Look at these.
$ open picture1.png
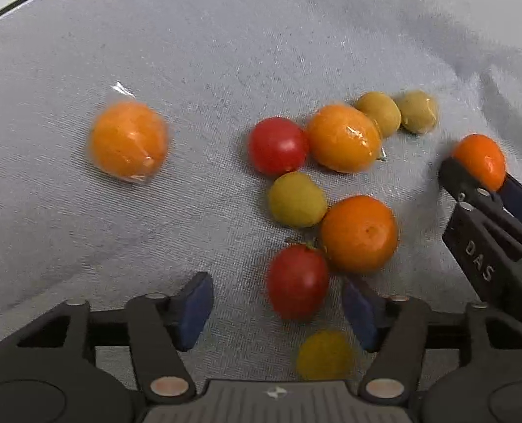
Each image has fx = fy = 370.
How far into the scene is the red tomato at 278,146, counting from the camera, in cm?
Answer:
17.3 centimeters
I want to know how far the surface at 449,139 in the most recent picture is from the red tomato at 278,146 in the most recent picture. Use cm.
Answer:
11.4 centimeters
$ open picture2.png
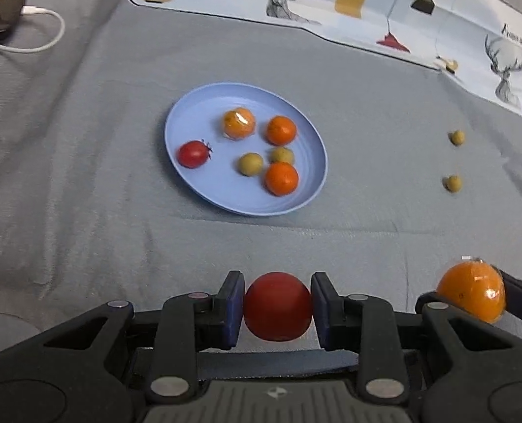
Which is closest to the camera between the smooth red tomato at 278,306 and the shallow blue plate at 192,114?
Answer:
The smooth red tomato
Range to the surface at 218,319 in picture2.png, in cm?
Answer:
9.9 centimeters
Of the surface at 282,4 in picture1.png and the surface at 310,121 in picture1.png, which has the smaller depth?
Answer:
The surface at 310,121 in picture1.png
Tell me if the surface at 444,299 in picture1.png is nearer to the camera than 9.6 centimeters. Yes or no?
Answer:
No
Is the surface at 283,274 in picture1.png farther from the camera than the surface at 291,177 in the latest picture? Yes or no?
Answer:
No
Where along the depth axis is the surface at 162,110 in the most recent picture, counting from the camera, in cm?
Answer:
42.9 centimeters
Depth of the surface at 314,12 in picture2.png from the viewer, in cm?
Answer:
65.3 centimeters
